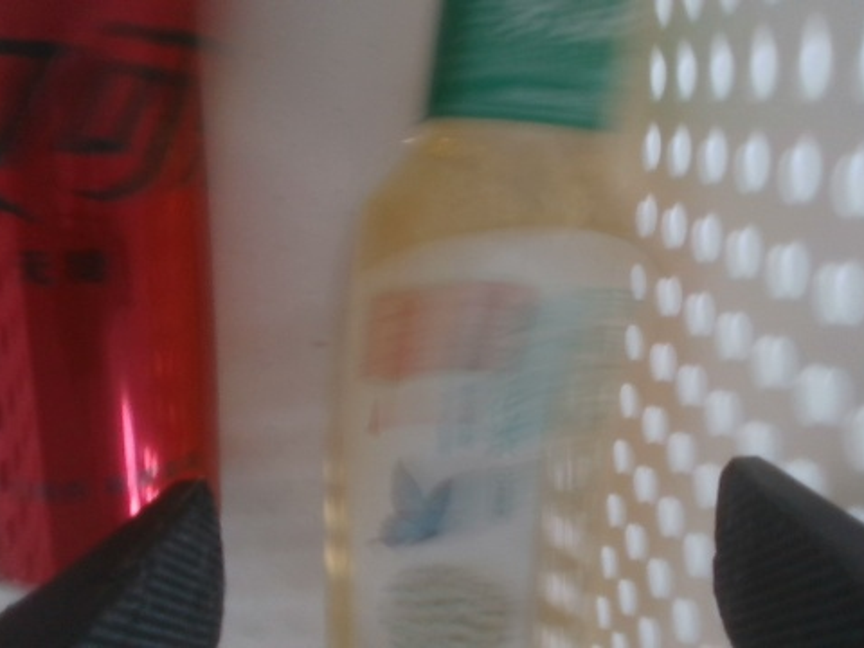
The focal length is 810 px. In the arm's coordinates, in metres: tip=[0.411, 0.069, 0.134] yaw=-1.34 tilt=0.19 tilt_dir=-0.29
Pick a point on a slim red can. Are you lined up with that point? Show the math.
Slim red can: at (62, 288)
Spot straight below the gripper: (428, 366)
Gap right in the picture: about -0.082 m
Gap up in the picture: about 0.028 m
Picture right, in the arm's axes = (cos(yaw), sin(yaw)) = (cos(-1.34), sin(-1.34)) = (0.229, -0.973)
Picture up, in the arm's axes = (-sin(yaw), cos(yaw)) = (0.973, 0.229)
Move = gap right * picture right + gap up * picture up = -0.082 * (0.229, -0.973) + 0.028 * (0.973, 0.229) = (0.008, 0.086) m
Target = tip + move = (0.411, 0.069) + (0.008, 0.086) = (0.419, 0.155) m
Length of the move = sqrt(0.008^2 + 0.086^2) = 0.086 m
Lined up (within 0.02 m)? 0.086 >= 0.02, so no
